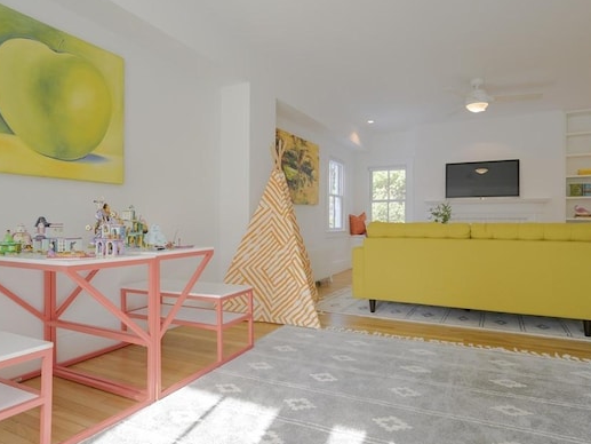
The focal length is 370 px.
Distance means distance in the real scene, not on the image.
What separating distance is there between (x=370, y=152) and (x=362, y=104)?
195 centimetres

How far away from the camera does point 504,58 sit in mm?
3695

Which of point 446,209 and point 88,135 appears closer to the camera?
point 88,135

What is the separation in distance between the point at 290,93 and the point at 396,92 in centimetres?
148

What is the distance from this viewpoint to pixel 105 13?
7.88 feet

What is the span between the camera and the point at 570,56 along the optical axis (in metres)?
3.60

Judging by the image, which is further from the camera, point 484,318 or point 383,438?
point 484,318

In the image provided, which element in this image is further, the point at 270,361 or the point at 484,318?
the point at 484,318

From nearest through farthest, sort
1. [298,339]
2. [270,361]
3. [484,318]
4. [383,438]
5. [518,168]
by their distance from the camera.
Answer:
[383,438], [270,361], [298,339], [484,318], [518,168]

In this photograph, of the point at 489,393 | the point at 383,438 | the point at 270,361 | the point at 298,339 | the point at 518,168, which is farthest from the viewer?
the point at 518,168

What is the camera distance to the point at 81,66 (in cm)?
242

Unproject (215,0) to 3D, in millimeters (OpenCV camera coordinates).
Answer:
(-593, -1651, 2772)

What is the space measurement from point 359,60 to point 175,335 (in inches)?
125

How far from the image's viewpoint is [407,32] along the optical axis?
127 inches

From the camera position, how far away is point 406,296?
338 centimetres

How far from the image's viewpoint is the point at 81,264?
150cm

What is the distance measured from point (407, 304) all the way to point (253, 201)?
1.94 metres

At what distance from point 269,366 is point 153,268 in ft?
3.06

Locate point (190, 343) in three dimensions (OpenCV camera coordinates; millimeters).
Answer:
(-759, 885, 2720)

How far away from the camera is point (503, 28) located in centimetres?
309

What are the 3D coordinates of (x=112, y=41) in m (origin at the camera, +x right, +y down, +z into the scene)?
(-1.28, -1.26, 2.64)

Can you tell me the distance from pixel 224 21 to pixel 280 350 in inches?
104

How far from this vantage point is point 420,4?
9.09 feet
